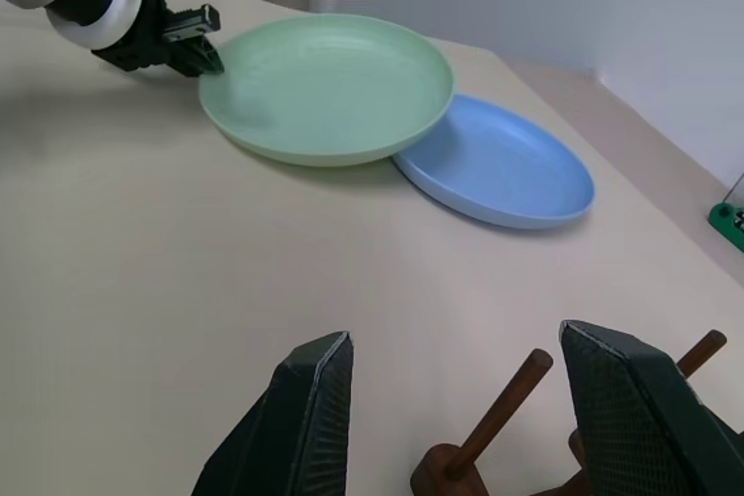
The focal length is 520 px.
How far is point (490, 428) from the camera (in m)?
0.20
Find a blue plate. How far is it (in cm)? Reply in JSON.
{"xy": [490, 165], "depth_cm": 45.7}
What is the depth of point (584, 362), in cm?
9.1
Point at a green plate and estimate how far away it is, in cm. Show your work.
Position in the image: (316, 91)
Edge pixels: (199, 90), (452, 90)
Size in the image = 452 − 199 = 253 px
Physical size ≈ 19.0 cm
Depth = focal length × physical size ÷ size in the image = 520 × 19.0 ÷ 253 = 39.1 cm
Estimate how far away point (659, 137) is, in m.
0.69
